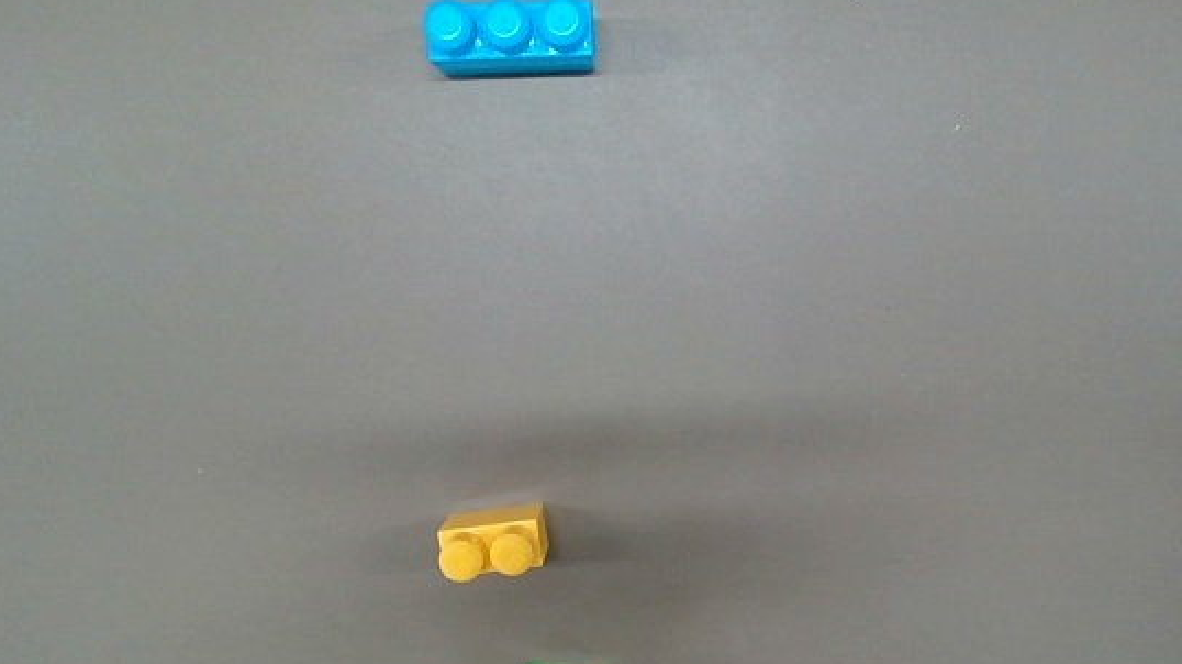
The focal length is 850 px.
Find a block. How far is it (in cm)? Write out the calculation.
Pixel: (504, 36)
Edges: (427, 39), (594, 32)
Apparent size = √((594 - 427)² + (39 - 32)²) = 167 px
True size ≈ 9.3 cm
Depth = focal length · true size / apparent size = 850 · 9.3 / 167 = 47.3 cm
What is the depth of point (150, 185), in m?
0.527
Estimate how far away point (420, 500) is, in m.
0.560
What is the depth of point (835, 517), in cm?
56.2
